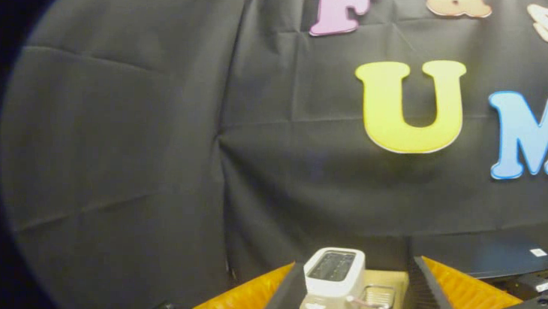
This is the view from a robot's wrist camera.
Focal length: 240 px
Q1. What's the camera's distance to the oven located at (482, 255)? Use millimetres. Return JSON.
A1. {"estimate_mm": 323}

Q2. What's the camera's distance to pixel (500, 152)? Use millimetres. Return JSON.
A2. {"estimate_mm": 473}

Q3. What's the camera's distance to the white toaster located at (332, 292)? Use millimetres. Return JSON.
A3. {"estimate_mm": 392}

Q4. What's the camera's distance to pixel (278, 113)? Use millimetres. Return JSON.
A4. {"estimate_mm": 822}

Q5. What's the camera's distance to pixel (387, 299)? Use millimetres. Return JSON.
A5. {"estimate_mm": 451}

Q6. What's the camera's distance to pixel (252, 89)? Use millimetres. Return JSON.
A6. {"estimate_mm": 863}

